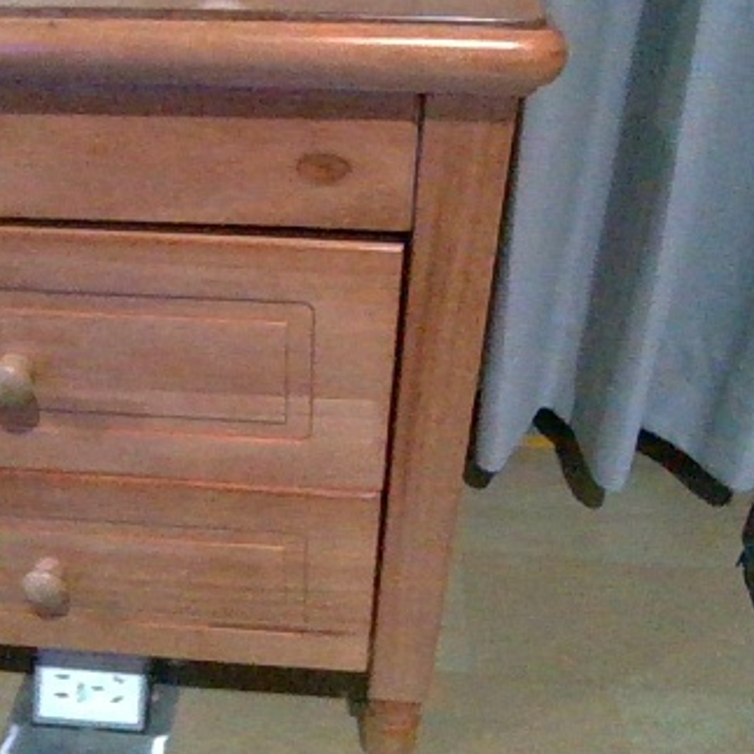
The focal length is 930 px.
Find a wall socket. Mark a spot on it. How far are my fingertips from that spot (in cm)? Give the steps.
Where the fingertips would meet: pixel (358, 530), depth ≈ 10.0 cm
Wall socket: pixel (85, 689), depth ≈ 66.2 cm
Ahead = object depth - fingertip depth = 66.2 - 10.0 = 56.2 cm
Right of the fingertips ≈ -15.1 cm
Down from the fingertips ≈ 24.1 cm
Distance = √(ahead² + right² + down²) = √(56.2² + (-15.1)² + 24.1²) = 63.0 cm
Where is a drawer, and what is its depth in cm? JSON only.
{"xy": [173, 355], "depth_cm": 45.2}
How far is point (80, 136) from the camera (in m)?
0.395
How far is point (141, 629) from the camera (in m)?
0.573
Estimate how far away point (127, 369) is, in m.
0.458
